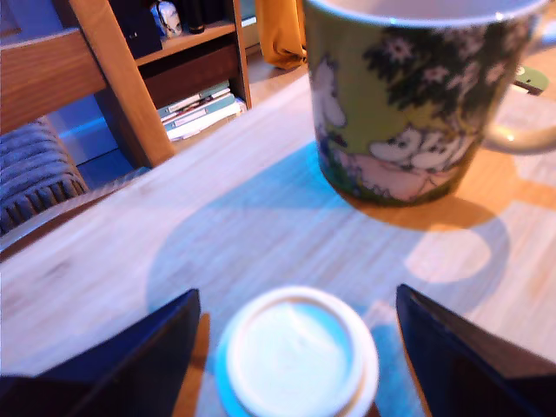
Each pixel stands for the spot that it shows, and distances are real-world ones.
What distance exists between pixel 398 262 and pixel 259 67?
172.4 centimetres

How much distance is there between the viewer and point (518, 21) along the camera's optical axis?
0.367ft

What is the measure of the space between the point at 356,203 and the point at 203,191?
72 mm

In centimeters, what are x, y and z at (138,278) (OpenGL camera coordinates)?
(-5.6, -2.6, -15.5)

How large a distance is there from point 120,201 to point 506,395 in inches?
6.59

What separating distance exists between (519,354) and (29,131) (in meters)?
0.515

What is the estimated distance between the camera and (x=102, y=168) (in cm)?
130.3

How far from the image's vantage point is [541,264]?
14.8cm

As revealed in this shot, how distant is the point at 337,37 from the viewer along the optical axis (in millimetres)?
125

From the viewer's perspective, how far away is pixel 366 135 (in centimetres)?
14.5

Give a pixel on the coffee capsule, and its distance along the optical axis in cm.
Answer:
[300,352], 8.8 cm

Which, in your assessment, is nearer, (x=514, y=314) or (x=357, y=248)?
(x=514, y=314)

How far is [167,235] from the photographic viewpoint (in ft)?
0.556

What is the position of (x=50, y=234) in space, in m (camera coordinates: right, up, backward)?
(-0.102, -0.010, -0.174)

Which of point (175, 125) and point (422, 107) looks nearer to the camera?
point (422, 107)

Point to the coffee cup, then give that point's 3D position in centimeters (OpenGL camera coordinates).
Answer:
(417, 96), at (4.4, 3.7, -12.7)

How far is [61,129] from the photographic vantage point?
1.238 m

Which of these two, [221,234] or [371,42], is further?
[221,234]

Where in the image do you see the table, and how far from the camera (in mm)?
(218, 226), 171 mm

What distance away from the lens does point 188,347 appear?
0.117 metres
